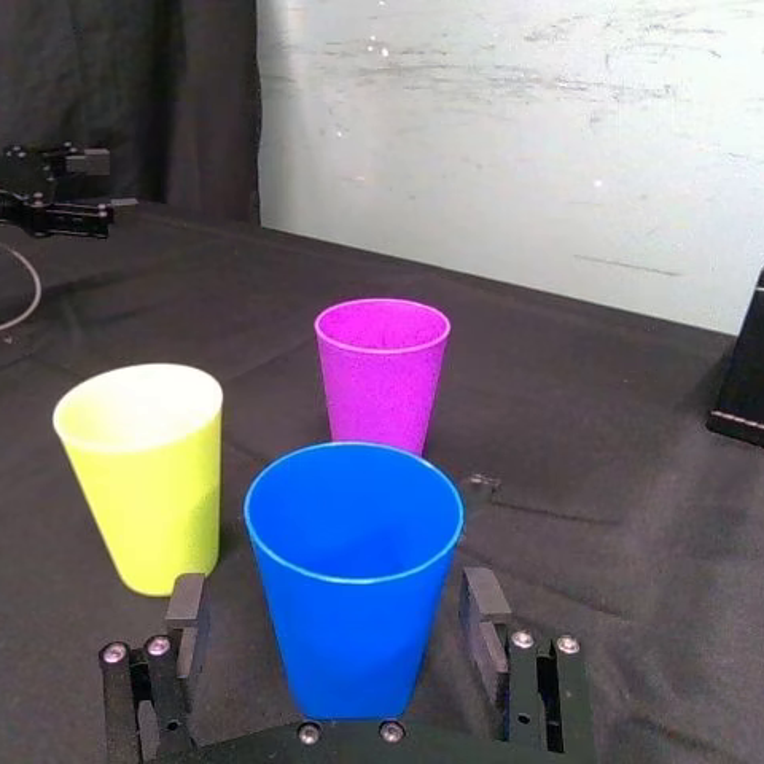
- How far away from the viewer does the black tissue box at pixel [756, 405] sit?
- The depth is 331 mm.
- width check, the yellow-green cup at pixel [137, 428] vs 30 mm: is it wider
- Yes
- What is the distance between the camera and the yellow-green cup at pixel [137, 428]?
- Depth: 269 mm.
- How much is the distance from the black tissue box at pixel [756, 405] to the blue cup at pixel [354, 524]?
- My estimate is 252 mm.
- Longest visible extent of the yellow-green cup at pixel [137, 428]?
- 93 mm or so.
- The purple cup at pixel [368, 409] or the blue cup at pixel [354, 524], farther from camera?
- The purple cup is further away.
